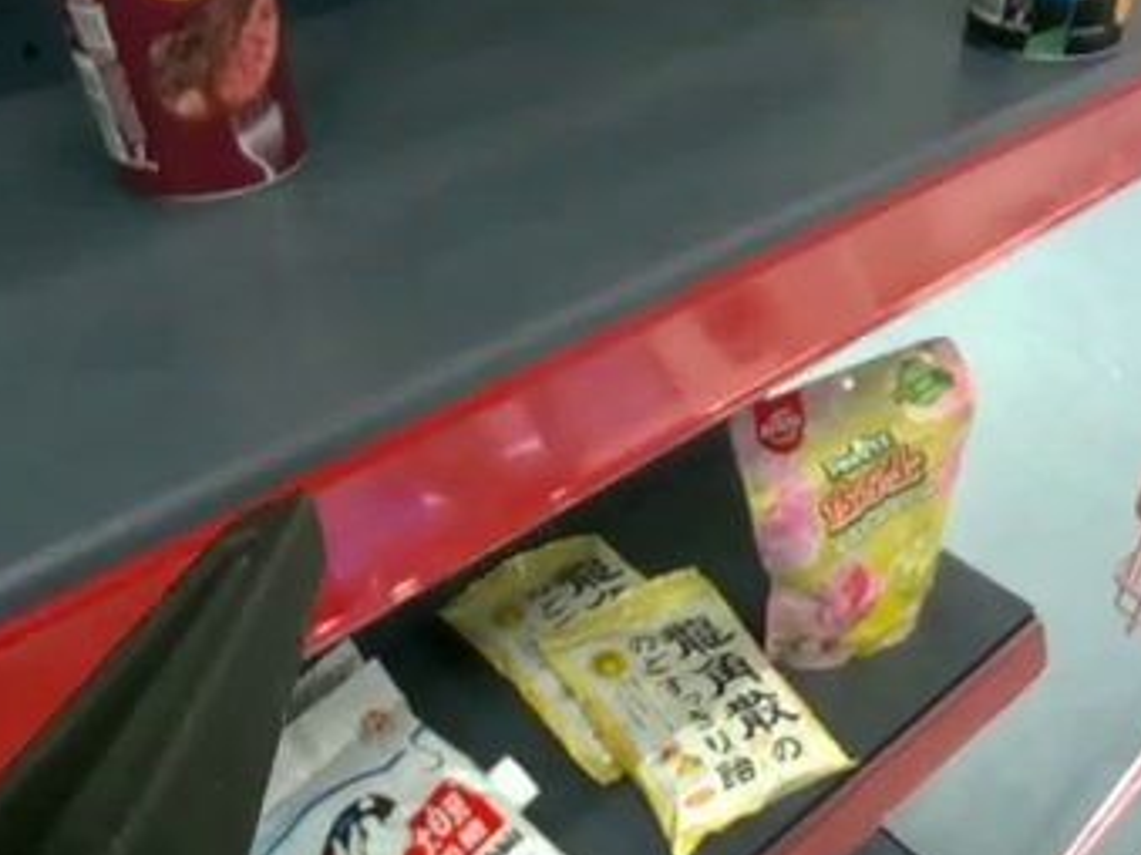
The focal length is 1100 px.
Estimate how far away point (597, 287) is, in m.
0.317
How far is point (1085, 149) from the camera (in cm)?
43.3
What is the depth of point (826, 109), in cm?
41.0
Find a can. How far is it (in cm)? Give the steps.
Pixel: (176, 25)
Edges: (85, 87), (280, 49)
Span in the image = sqrt((280 - 85)**2 + (87 - 49)**2) = 199 px
True span ~ 6.3 cm
Depth = focal length * true span / span in the image = 1100 * 6.3 / 199 = 34.8 cm
